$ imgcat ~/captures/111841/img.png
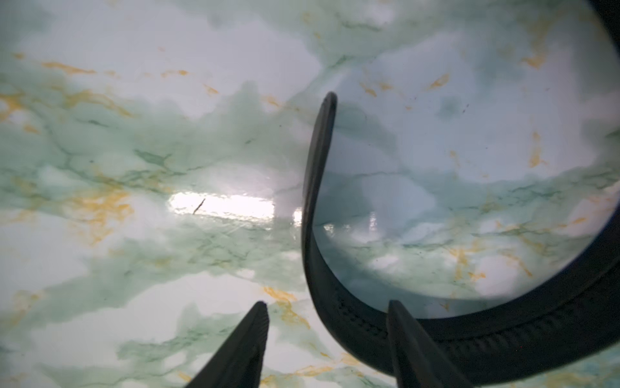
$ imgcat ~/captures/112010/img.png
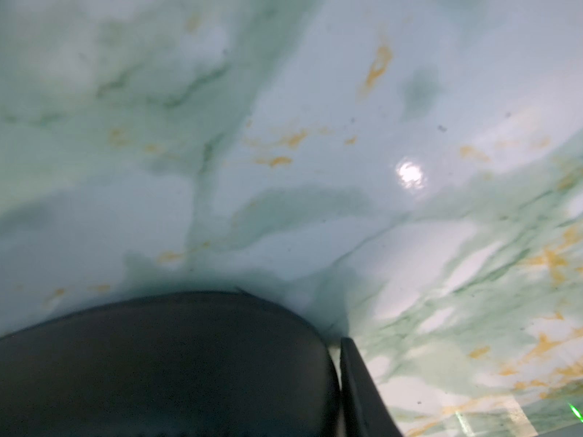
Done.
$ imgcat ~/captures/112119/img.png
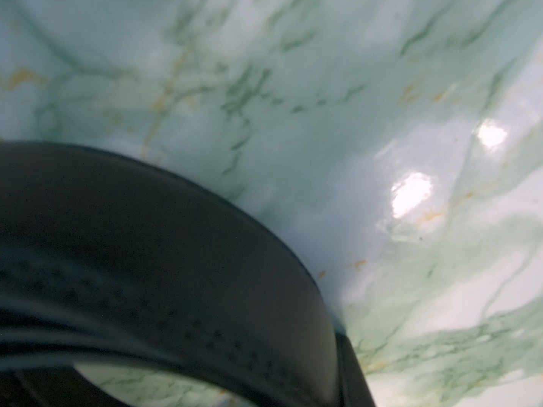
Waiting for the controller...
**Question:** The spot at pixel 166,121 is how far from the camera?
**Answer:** Close to 6.6 cm.

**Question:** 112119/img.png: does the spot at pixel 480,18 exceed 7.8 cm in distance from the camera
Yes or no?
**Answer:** No

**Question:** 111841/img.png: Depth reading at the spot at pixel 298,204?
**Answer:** It's roughly 11.1 cm from the lens.

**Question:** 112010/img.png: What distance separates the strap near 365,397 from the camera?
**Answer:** It's 6.6 cm away.

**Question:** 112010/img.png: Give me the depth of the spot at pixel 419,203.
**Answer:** I'd estimate 6.7 cm.

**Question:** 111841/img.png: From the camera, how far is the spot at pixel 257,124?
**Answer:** Its depth is about 9.7 cm.

